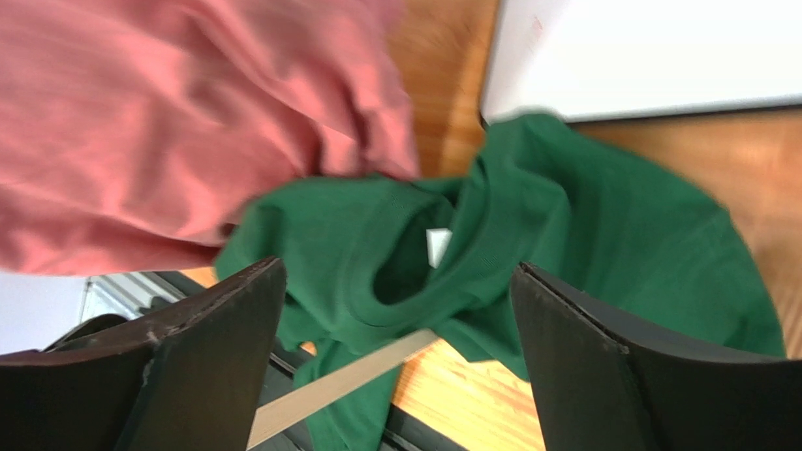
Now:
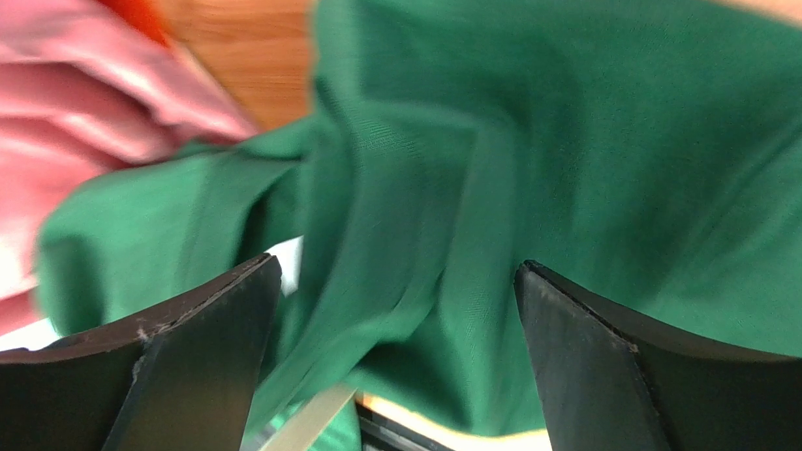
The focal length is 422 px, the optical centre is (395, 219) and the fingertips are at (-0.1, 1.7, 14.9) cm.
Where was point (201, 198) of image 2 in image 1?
[384, 202]
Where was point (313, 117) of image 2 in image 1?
[469, 174]
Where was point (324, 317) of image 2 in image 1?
[452, 280]
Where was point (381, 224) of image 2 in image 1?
[495, 230]
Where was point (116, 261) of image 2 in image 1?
[296, 227]
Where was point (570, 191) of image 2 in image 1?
[591, 240]
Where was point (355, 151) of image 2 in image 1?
[491, 194]
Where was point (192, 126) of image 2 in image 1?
[385, 163]
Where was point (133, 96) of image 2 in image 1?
[366, 140]
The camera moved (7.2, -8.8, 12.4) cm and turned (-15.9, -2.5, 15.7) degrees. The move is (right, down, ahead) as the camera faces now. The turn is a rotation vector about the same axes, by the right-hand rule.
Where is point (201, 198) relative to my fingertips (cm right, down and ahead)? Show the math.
In image 1: (384, 202)
Lens distortion: small
Corrected for the turn = (384, 202) rotated by (15.9, 2.5, -15.7) degrees = (381, 83)
Shift in x = 381 - 201 = 180 px
Pixels from centre = 381 - 395 = -14 px
Depth = (focal length * move right - pixels from centre * move ahead) / shift = (422 * 7.2 - (-14) * 12.4) / 180 = (3038.4 - (-173.6)) / 180 = 3212 / 180 = 17.8 cm
Right of the camera = (x - centre x) * depth / focal length = (201 - 395) * 17.8 / 422 = -8.2 cm
Down from the camera = (y - centre y) * depth / focal length = (198 - 219) * 17.8 / 422 = -0.9 cm
From the fingertips = (right, down, depth) - fingertips = (-8.2, -0.9, 17.8) - (-0.1, 1.7, 14.9) = (-8.1, -2.6, 2.9) cm
If I closed now, would that point be between the fingertips? no
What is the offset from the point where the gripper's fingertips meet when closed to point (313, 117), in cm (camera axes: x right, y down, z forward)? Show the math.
In image 1: (469, 174)
Lens distortion: small
Corrected for the turn = (469, 174) rotated by (15.9, 2.5, -15.7) degrees = (461, 26)
Shift in x = 461 - 313 = 148 px
Pixels from centre = 461 - 395 = 66 px
Depth = (focal length * move right - pixels from centre * move ahead) / shift = (422 * 7.2 - 66 * 12.4) / 148 = (3038.4 - 818.4) / 148 = 2220 / 148 = 15.0 cm
Right of the camera = (x - centre x) * depth / focal length = (313 - 395) * 15.0 / 422 = -2.9 cm
Down from the camera = (y - centre y) * depth / focal length = (117 - 219) * 15.0 / 422 = -3.6 cm
From the fingertips = (right, down, depth) - fingertips = (-2.9, -3.6, 15.0) - (-0.1, 1.7, 14.9) = (-2.8, -5.3, 0.1) cm
If I closed now, would that point be between the fingertips? no
